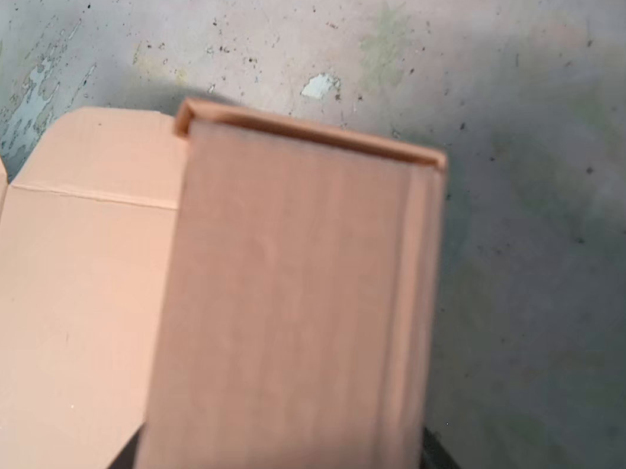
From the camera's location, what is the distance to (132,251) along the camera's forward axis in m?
0.159

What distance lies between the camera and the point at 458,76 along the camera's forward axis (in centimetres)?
14.6

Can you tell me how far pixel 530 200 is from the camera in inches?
5.20

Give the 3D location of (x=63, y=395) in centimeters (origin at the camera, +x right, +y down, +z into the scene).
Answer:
(-10.2, 6.2, 15.8)

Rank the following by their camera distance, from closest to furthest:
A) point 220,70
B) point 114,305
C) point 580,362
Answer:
point 580,362 → point 114,305 → point 220,70

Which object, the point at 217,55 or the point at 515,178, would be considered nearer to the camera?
the point at 515,178

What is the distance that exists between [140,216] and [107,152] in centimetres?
3.2

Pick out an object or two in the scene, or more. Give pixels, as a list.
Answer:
- raised wall panel (298,319)

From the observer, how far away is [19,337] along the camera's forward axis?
162 mm

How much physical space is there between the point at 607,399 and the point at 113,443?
0.164 metres

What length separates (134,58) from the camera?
0.231m

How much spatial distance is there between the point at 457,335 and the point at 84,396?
14.3 centimetres

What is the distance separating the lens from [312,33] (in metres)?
0.175

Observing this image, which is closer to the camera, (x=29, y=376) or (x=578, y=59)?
(x=578, y=59)

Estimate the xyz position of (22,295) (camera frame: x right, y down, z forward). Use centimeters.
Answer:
(-12.6, 2.5, 16.3)

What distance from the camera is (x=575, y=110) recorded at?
13.0cm

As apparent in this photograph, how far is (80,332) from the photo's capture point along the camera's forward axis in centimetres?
15.9

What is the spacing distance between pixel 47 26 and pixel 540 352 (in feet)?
1.201
